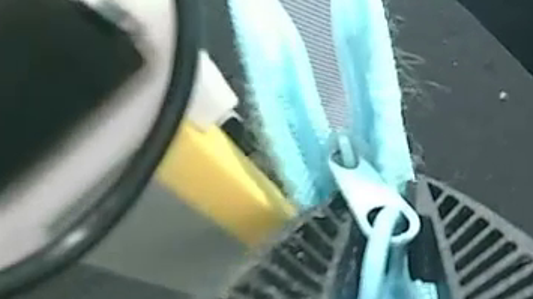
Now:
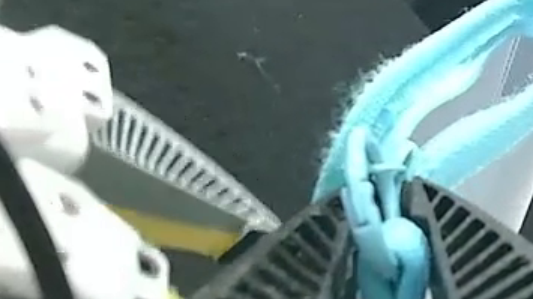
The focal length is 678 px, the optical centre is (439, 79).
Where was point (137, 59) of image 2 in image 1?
hidden
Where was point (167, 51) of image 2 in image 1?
hidden
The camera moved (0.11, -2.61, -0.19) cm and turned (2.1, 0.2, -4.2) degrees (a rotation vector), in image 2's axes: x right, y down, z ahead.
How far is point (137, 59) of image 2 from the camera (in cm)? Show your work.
In image 1: hidden, so can't triangulate
Depth ≈ 36.4 cm
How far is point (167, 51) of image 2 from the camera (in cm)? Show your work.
In image 1: hidden, so can't triangulate
Depth ≈ 37.9 cm
